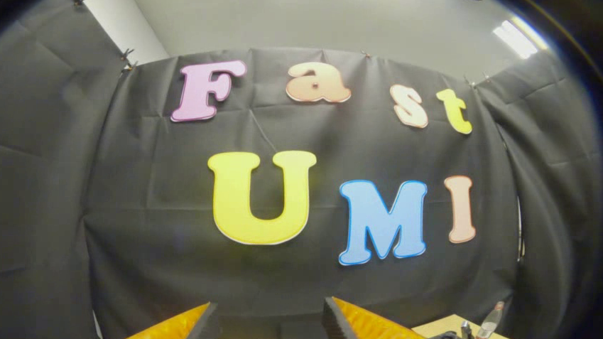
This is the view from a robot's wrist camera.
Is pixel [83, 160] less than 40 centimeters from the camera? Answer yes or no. no
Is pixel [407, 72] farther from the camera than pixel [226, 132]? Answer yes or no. yes
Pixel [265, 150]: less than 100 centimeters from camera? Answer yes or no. yes
